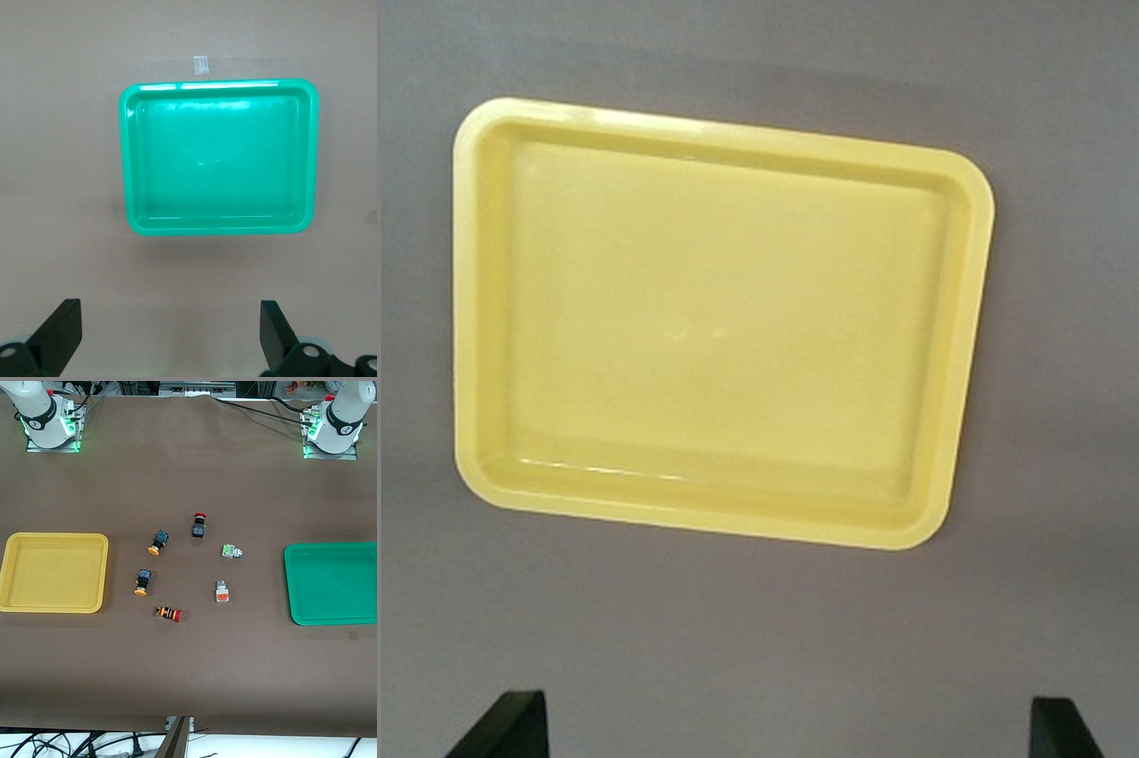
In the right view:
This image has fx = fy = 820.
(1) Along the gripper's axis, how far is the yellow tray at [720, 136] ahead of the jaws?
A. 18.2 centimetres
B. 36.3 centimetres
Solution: B.
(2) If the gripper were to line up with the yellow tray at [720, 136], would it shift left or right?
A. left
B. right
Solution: A.
